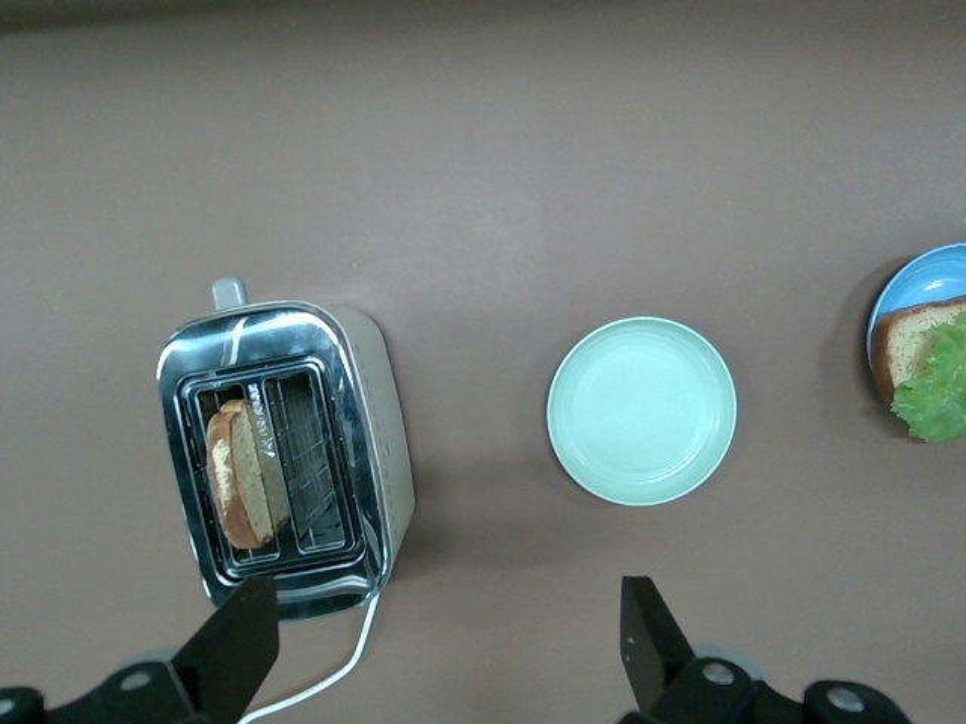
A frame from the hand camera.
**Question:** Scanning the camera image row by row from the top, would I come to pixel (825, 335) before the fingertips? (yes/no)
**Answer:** yes

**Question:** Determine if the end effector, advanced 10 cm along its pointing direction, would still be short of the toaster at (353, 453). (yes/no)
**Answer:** yes

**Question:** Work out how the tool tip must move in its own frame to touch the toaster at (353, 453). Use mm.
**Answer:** 93 to the left, 27 down, 282 forward

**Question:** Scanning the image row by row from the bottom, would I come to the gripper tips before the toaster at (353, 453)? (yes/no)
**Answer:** yes

